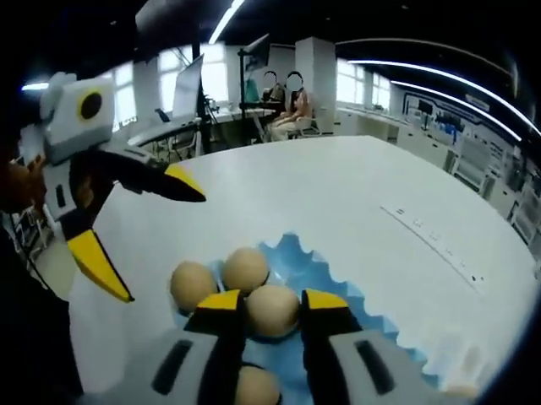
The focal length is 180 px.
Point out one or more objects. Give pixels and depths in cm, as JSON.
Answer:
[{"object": "blue egg tray", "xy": [297, 255], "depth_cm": 18.2}]

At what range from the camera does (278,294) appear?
0.10 metres

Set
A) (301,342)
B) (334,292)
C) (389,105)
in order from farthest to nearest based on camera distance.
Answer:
(389,105) > (334,292) > (301,342)

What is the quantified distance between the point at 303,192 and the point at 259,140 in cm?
196.3

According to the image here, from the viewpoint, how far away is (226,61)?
118.93 inches

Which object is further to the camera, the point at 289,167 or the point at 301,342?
the point at 289,167

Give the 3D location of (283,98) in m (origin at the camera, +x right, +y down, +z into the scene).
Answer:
(0.151, -1.568, 2.160)

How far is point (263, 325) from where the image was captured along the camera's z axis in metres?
0.09

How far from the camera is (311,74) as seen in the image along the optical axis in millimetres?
3009

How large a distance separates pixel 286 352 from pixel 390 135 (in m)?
3.94

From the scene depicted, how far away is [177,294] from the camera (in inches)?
4.67

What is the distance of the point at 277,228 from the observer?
24.9cm

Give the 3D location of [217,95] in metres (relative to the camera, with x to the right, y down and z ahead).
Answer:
(-1.304, -2.674, 3.424)

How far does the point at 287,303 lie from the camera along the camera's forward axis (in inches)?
3.94

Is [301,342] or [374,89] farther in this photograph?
[374,89]

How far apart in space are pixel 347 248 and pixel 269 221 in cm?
11.8

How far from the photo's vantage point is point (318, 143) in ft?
2.01

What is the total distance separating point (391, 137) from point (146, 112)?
17.568 feet
